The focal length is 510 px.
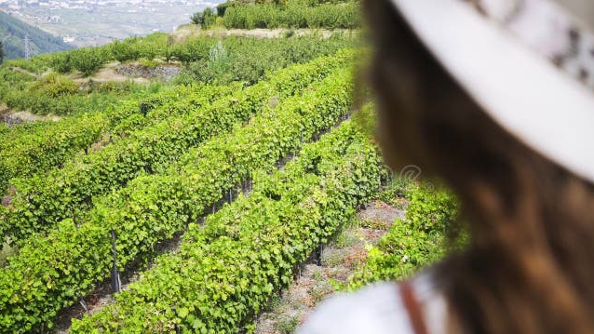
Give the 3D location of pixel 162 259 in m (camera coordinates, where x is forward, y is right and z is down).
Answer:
(9.11, -2.42, 1.66)

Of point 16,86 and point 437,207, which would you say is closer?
point 437,207

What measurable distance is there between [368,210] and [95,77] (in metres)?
33.1

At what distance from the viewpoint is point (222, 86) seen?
2232 cm

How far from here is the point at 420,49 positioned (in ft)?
2.21

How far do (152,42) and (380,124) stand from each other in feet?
155

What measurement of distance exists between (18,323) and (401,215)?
8.63 metres

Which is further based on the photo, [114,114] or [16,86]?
[16,86]

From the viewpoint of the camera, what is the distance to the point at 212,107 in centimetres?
1788

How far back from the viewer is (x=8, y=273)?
351 inches

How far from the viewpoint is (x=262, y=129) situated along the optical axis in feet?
48.3

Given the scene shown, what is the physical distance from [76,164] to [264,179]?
5948 millimetres

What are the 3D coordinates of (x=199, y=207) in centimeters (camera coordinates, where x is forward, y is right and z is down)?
(1232, -237, 100)

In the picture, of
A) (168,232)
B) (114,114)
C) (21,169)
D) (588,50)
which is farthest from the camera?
(114,114)

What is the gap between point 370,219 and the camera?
12434 millimetres

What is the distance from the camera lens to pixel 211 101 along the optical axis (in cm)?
2115

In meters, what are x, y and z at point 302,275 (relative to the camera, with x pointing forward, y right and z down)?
(10.60, 0.11, 2.28)

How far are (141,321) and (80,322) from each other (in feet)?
3.15

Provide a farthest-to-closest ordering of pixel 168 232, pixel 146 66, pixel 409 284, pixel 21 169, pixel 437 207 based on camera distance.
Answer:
pixel 146 66, pixel 21 169, pixel 168 232, pixel 437 207, pixel 409 284

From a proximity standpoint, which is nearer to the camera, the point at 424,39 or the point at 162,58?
the point at 424,39

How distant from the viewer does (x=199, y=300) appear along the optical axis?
7897mm

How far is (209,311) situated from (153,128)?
937 cm

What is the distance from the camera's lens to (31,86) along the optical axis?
127 feet
